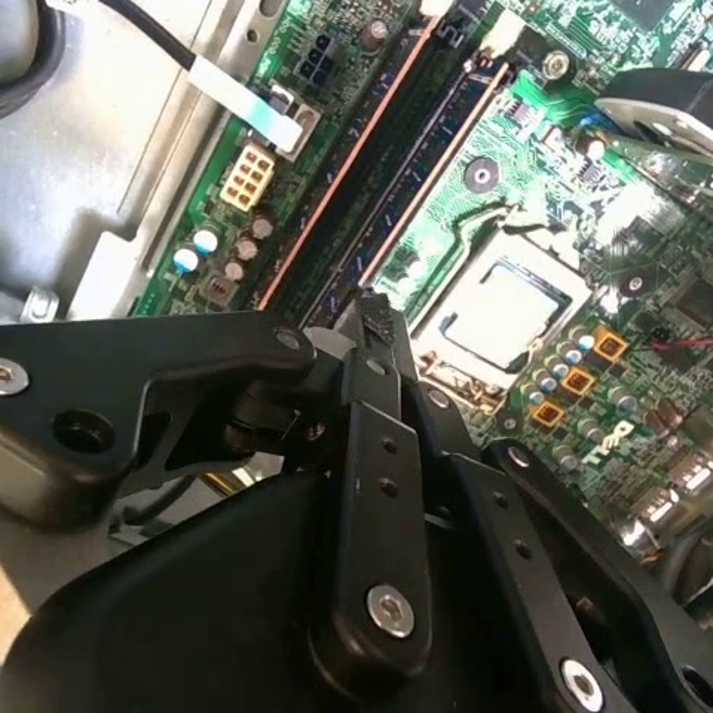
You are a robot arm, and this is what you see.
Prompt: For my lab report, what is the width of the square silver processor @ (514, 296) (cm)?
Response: 5.6 cm

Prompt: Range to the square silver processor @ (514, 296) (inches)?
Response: 8.5 in

